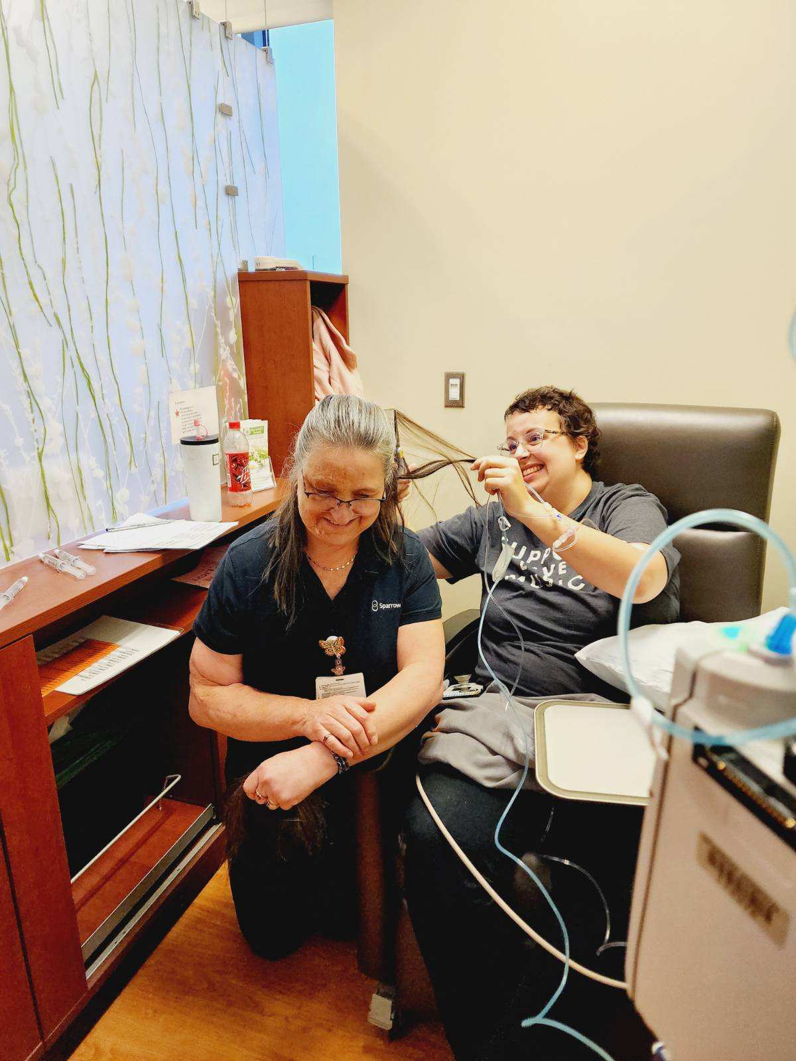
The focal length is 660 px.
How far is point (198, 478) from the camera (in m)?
1.646
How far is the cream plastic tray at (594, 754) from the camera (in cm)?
110.9
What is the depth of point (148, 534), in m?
1.542
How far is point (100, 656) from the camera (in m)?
1.376
